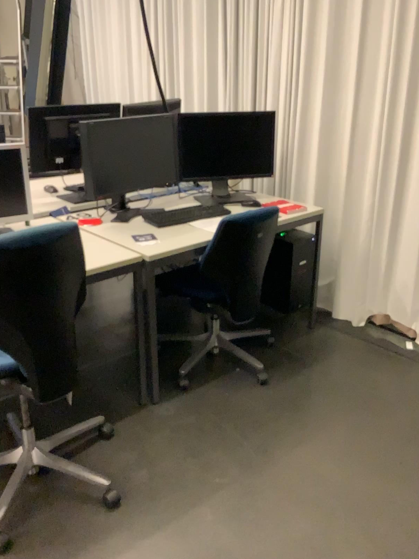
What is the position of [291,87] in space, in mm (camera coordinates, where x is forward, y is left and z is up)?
(3251, -481, 1127)

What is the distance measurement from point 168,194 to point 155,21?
5.39ft

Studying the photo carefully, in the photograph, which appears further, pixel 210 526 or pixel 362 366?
pixel 362 366

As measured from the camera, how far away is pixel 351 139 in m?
3.06

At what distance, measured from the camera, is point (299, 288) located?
318cm

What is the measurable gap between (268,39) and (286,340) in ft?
5.75

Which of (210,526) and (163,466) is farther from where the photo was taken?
(163,466)

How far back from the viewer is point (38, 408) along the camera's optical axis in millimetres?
2444

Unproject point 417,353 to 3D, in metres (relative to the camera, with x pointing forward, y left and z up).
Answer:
(3.05, -1.13, -0.40)

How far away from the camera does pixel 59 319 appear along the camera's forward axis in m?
1.78

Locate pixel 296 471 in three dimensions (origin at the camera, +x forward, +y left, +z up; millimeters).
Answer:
(2182, -338, -740)

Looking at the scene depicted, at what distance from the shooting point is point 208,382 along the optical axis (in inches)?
110

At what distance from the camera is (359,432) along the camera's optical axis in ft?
7.90

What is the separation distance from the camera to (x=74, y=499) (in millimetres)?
2036

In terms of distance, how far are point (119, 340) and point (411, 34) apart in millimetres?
2196

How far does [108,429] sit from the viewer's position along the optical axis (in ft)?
7.89

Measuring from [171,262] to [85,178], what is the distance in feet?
2.05

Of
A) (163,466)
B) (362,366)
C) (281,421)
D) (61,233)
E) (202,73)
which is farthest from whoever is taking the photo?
(202,73)

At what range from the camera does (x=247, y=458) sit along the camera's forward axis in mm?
2250

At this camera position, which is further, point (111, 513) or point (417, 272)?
point (417, 272)

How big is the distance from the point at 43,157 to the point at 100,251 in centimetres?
102

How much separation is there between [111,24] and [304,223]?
2.76 metres

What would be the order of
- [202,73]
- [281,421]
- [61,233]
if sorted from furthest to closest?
[202,73]
[281,421]
[61,233]
